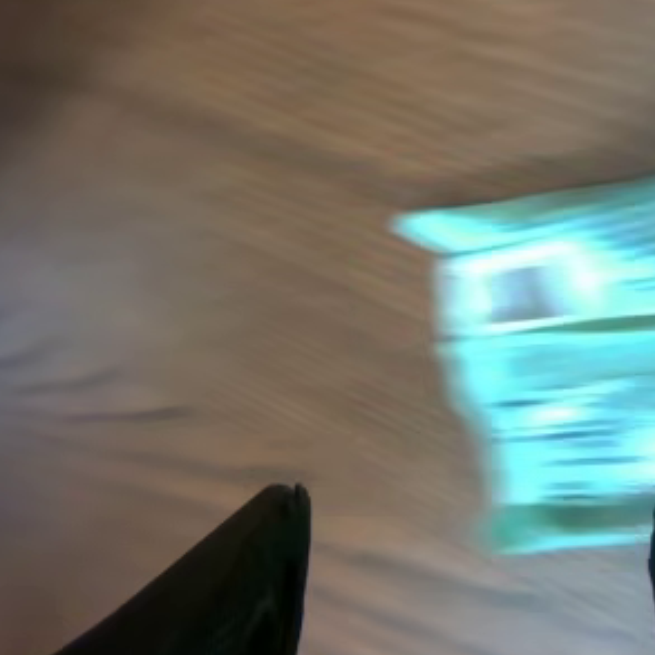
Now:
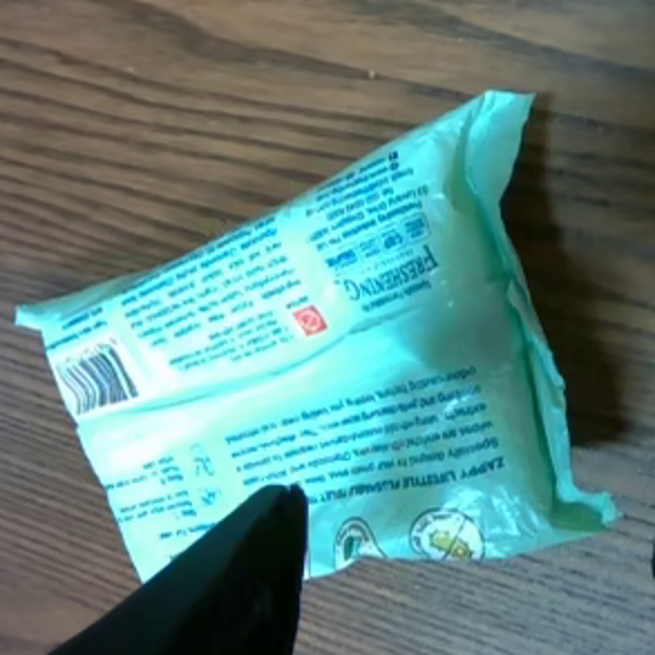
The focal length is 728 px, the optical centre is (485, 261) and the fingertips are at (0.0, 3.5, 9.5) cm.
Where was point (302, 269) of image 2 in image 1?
out of view
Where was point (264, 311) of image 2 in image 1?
out of view
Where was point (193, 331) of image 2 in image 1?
out of view
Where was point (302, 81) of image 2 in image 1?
out of view
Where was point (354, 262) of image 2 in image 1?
out of view
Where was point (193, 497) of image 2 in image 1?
[614, 427]
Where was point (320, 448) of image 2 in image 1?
out of view
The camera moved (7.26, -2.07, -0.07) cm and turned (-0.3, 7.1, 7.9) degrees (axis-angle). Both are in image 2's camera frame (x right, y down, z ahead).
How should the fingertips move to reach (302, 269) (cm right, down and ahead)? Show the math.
Match in image 1: out of view, so can't triangulate
Depth ≈ 12.7 cm
Right of the camera = (x − centre x) × depth ÷ focal length = (302 − 485) × 12.7 ÷ 728 = -3.2 cm
Down from the camera = (y − centre y) × depth ÷ focal length = (269 − 261) × 12.7 ÷ 728 = 0.1 cm
Offset = (right, down, depth) − fingertips = (-3.2, 0.1, 12.7) − (0.0, 3.5, 9.5) = (-3.2, -3.4, 3.2) cm
Would closing now pinch that exact spot? no
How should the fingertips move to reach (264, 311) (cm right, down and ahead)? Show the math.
Match in image 1: out of view, so can't triangulate
Depth ≈ 13.2 cm
Right of the camera = (x − centre x) × depth ÷ focal length = (264 − 485) × 13.2 ÷ 728 = -4.0 cm
Down from the camera = (y − centre y) × depth ÷ focal length = (311 − 261) × 13.2 ÷ 728 = 0.9 cm
Offset = (right, down, depth) − fingertips = (-4.0, 0.9, 13.2) − (0.0, 3.5, 9.5) = (-4.0, -2.6, 3.7) cm
Would closing now pinch that exact spot? no
